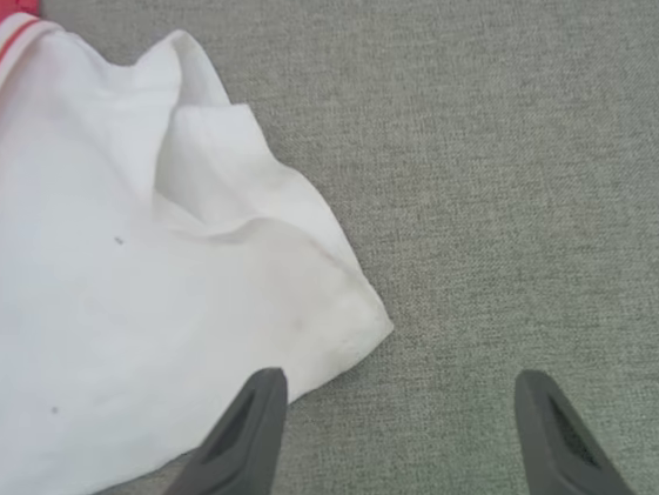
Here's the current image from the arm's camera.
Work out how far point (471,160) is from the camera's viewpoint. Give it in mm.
roughly 167 mm
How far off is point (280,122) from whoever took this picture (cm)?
roughly 18.1 cm
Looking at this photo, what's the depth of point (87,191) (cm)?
roughly 16.1 cm
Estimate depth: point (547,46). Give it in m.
roughly 0.181 m
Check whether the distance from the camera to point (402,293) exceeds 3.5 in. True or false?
true
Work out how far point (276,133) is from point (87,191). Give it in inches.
roughly 2.2 in
